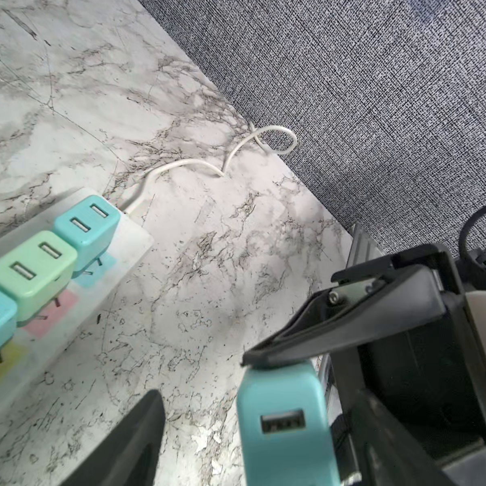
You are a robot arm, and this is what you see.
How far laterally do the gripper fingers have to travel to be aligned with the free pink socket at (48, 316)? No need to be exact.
14 cm left

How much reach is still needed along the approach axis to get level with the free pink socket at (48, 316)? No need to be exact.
8 cm

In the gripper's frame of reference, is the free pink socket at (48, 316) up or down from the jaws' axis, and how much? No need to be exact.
3 cm down

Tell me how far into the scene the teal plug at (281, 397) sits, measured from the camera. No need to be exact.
8 cm

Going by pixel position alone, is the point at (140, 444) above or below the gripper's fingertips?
Below

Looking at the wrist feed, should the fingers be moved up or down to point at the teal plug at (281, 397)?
Up

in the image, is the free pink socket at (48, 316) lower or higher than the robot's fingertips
Higher

